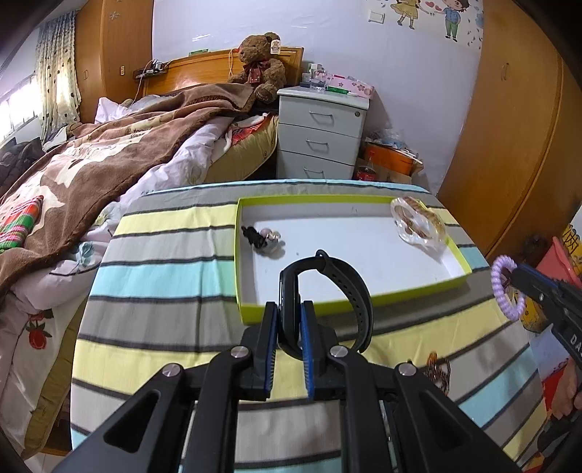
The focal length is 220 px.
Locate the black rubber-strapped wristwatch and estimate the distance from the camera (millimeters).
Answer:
[327,302], 177 millimeters

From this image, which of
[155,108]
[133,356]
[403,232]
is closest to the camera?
[133,356]

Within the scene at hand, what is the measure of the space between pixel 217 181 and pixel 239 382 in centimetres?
76.0

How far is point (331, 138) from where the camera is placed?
2.956 feet

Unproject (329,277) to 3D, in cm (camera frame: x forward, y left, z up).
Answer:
(13.8, -2.6, -1.7)

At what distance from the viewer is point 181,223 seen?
277 mm

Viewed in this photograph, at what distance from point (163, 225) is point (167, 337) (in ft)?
0.540

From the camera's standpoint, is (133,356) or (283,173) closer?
(133,356)

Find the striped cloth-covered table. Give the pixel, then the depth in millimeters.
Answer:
(164,284), 211 millimeters

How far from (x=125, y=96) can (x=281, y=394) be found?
7.331ft

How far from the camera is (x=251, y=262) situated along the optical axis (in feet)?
0.782

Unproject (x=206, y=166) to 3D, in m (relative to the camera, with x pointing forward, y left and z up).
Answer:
(0.595, 0.240, 0.245)

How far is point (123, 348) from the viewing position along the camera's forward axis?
0.512ft

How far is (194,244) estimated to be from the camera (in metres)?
0.253

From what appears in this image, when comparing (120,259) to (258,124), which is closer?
(120,259)

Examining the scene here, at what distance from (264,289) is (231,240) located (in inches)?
3.14

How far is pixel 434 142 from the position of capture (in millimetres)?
1065

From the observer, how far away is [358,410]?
47 mm

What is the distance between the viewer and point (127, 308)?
0.185m
